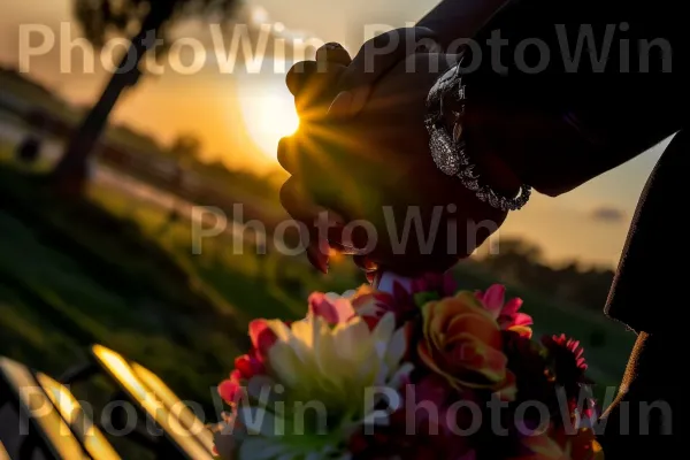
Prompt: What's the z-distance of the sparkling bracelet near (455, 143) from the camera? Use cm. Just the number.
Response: 54.6

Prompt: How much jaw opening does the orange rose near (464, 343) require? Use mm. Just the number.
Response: 50

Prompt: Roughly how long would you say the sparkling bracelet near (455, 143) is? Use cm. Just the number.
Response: 6.7

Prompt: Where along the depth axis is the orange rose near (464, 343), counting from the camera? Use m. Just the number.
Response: 0.543

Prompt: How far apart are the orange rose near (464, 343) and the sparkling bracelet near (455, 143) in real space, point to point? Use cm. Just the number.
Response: 9.3

